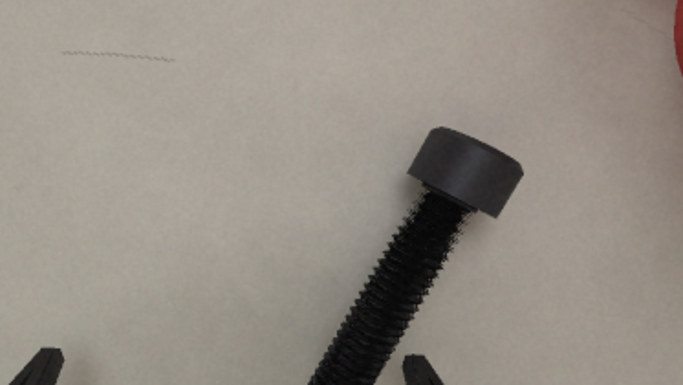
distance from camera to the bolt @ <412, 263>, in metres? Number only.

0.134

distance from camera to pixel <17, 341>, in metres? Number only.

0.144

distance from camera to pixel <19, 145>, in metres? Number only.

0.137

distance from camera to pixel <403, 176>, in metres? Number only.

0.149

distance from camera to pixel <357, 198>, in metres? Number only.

0.148

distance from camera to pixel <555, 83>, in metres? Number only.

0.149

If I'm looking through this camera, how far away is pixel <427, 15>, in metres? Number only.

0.144

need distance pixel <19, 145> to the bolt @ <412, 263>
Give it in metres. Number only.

0.114

